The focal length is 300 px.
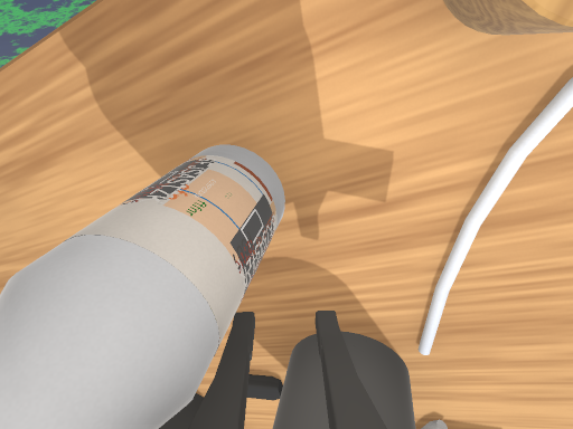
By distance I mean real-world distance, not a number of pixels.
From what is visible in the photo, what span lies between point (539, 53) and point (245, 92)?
0.318ft

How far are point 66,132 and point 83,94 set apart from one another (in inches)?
0.98

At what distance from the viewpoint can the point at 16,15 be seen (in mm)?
680

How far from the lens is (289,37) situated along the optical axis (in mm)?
106

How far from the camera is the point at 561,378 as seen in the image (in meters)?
0.151

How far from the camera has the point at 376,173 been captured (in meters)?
0.122

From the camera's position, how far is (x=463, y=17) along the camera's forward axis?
0.086 metres

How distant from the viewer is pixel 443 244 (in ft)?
0.428

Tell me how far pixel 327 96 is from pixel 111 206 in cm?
12.9

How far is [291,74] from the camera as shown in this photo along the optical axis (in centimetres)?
11.1

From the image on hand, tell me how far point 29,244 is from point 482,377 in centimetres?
28.6

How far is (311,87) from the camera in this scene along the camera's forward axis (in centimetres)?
11.2

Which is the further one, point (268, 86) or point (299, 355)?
point (299, 355)

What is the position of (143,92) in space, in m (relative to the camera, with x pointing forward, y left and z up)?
(0.128, 0.061, 0.052)

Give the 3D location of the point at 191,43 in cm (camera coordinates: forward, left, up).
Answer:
(11.4, 3.6, 6.5)

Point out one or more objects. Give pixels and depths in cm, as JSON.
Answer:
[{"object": "bottle", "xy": [137, 298], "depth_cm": 6.0}, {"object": "plug", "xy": [264, 387], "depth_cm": 20.2}]

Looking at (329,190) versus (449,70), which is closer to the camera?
(449,70)

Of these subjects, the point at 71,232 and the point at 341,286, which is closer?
the point at 341,286
